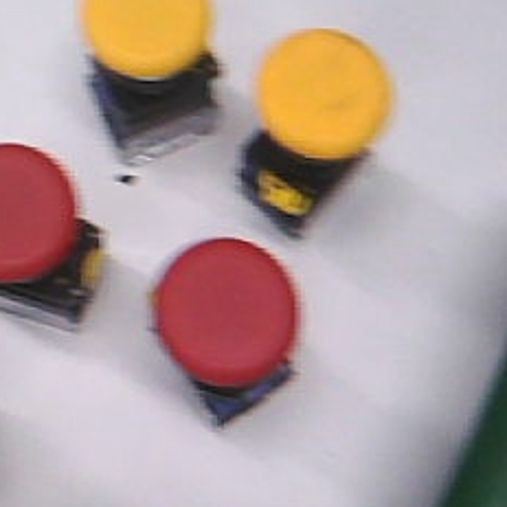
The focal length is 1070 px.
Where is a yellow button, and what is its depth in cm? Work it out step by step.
Pixel: (148, 14)
Edges: (82, 16), (209, 16)
Size in the image = 209 - 82 = 127 px
True size: about 3.6 cm
Distance from the camera = focal length * true size / size in the image = 1070 * 3.6 / 127 = 30.3 cm
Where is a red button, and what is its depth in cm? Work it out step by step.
Pixel: (224, 297)
Edges: (226, 240), (226, 387)
Size in the image = 387 - 240 = 147 px
True size: about 3.7 cm
Distance from the camera = focal length * true size / size in the image = 1070 * 3.7 / 147 = 26.9 cm
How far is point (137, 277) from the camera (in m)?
0.352
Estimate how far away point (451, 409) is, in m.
0.335
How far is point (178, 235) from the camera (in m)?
0.357
